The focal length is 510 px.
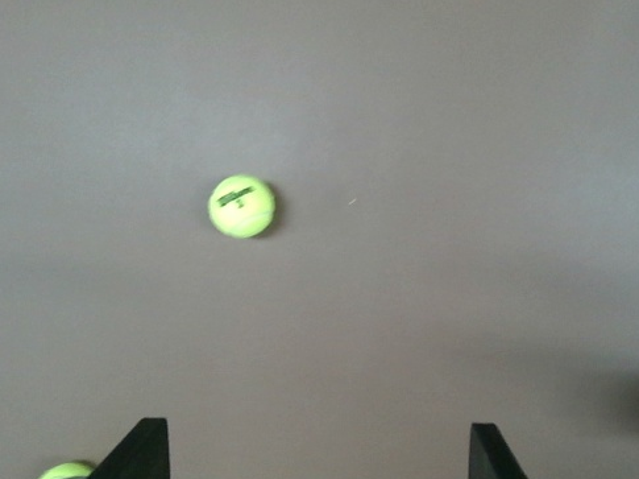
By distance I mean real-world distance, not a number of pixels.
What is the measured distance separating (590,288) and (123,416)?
1.930ft

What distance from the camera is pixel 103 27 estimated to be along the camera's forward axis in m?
0.613

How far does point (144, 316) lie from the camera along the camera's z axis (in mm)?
633

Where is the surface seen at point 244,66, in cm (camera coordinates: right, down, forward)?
(-8.5, -19.6, 59.5)

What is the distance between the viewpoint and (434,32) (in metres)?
0.567

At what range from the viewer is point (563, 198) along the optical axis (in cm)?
56.3

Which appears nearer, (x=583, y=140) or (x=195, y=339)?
(x=583, y=140)

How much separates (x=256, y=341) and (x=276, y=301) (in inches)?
2.16

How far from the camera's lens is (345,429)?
61.2 centimetres

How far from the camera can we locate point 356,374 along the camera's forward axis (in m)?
0.606

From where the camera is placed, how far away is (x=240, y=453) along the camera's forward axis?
0.631m

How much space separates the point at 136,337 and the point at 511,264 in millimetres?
459

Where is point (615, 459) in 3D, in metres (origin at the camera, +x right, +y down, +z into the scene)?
(0.354, 0.263, 0.574)

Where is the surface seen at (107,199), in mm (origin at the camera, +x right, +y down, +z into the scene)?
(-253, -47, 628)

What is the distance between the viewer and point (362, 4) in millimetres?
574

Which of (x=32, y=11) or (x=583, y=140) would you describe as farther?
(x=32, y=11)

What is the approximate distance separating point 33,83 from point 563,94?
613 millimetres

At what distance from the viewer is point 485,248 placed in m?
0.577

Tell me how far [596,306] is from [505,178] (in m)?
0.183

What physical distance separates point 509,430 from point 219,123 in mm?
498

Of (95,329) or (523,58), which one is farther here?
(95,329)
